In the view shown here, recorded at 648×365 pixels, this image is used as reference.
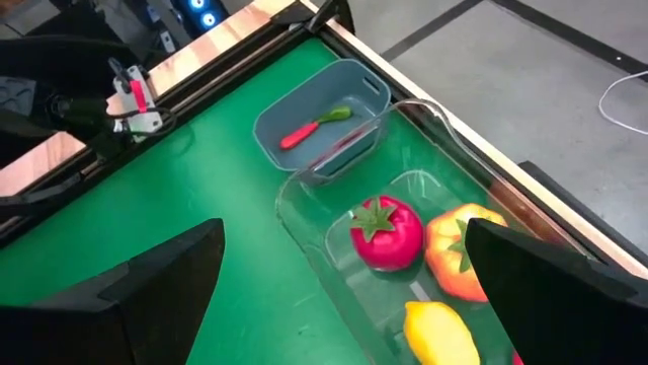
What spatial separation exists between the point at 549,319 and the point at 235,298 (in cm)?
34.4

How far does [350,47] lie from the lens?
1.580 ft

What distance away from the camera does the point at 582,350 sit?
0.220 feet

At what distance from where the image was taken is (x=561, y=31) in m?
1.415

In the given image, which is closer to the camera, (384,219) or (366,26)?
(384,219)

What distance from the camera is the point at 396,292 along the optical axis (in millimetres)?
325

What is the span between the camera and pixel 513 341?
8.7 cm

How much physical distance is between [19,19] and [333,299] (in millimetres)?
1519

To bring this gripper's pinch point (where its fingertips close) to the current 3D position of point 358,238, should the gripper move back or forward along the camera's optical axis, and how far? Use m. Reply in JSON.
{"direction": "forward", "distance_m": 0.193}

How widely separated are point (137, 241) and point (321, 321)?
280 mm

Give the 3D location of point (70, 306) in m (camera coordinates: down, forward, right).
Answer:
(0.021, 0.055, -0.042)

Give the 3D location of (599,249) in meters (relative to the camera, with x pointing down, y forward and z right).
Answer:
(0.060, 0.284, 0.242)

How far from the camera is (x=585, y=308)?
0.217 feet

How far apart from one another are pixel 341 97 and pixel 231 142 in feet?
0.562

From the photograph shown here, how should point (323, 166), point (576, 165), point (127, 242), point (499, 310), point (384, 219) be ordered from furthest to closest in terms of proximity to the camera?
point (576, 165) > point (127, 242) > point (323, 166) > point (384, 219) > point (499, 310)

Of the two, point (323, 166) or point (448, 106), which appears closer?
point (323, 166)

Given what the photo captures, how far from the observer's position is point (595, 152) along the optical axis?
1.157 meters

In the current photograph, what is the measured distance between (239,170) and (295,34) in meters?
0.241

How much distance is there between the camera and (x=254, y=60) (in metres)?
0.527

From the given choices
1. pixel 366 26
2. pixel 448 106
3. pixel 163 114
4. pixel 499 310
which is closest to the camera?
pixel 499 310

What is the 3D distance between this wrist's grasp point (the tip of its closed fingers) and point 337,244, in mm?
260

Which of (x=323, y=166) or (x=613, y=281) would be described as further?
(x=323, y=166)

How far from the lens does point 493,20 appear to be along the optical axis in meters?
1.544

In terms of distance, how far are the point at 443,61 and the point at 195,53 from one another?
1.255 m

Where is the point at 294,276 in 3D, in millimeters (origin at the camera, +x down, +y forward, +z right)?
(104, 361, -31)

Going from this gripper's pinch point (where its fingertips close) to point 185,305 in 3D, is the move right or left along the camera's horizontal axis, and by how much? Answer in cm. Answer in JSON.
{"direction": "left", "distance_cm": 4.4}

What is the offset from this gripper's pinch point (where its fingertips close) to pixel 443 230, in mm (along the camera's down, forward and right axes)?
(25, 180, 97)
